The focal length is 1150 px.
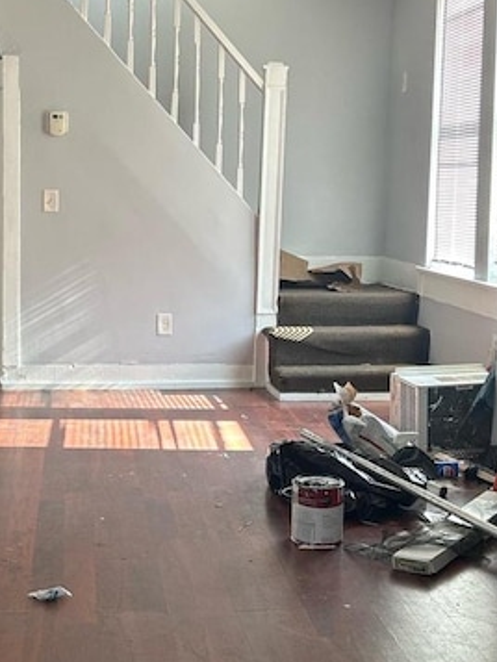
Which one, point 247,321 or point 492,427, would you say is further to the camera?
point 247,321

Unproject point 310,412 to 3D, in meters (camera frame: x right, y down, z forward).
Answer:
(0.34, 0.46, 6.53)

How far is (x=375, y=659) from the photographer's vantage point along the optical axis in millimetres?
3160

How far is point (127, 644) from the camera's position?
3154 millimetres

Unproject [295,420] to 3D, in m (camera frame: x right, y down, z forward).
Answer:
(0.25, 0.48, 6.32)

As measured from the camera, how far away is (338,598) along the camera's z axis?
361cm

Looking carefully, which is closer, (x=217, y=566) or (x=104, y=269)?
(x=217, y=566)

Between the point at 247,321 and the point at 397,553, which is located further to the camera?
the point at 247,321

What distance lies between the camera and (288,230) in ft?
27.4

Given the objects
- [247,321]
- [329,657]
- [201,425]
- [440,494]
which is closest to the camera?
[329,657]

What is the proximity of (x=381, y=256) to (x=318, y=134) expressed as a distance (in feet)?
3.25

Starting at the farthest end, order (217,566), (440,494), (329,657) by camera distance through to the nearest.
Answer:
(440,494), (217,566), (329,657)

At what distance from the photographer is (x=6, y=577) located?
3.65 meters

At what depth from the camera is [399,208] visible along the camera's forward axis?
804cm

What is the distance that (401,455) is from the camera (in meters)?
4.95

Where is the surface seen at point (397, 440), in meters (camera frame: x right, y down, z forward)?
(0.65, 0.48, 5.13)

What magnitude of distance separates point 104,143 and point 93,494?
2.92 metres

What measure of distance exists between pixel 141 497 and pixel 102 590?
3.58ft

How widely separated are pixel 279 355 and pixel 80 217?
1483mm

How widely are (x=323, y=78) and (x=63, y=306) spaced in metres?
2.64

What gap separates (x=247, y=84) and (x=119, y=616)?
5.30m

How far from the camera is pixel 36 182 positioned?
6950 mm

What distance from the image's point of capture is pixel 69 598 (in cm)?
349
